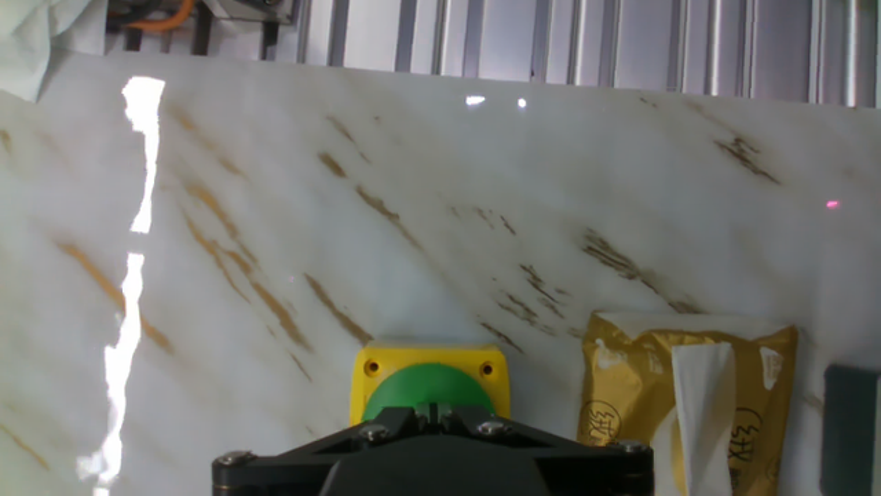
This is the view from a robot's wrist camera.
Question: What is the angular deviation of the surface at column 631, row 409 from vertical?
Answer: about 41°

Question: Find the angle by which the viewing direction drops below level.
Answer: about 86°

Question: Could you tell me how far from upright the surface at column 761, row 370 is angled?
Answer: about 76°

